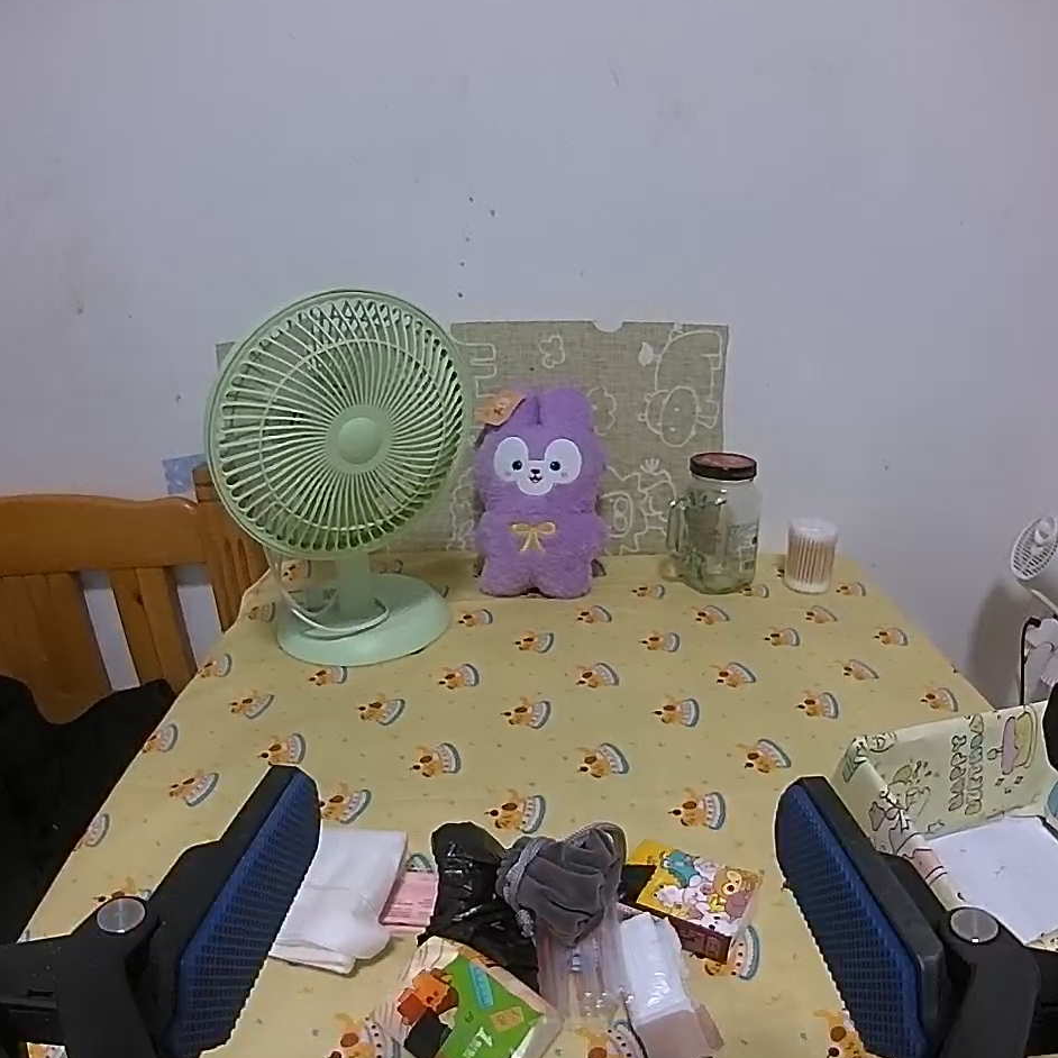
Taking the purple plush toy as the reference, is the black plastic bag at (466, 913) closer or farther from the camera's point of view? closer
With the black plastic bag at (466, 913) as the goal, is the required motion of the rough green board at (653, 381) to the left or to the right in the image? left
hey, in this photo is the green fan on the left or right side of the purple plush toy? left
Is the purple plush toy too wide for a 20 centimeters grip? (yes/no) no
